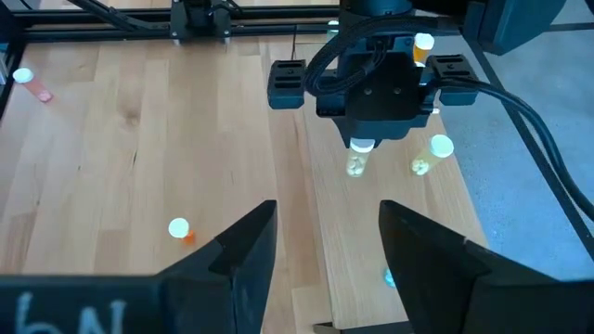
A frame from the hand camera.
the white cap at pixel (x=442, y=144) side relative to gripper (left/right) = right
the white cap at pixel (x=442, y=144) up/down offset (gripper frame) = down 4.1 centimeters
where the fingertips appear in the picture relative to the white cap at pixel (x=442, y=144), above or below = below
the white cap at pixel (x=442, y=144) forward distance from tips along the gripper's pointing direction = 22.6 centimeters
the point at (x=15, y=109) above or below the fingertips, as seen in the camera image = above
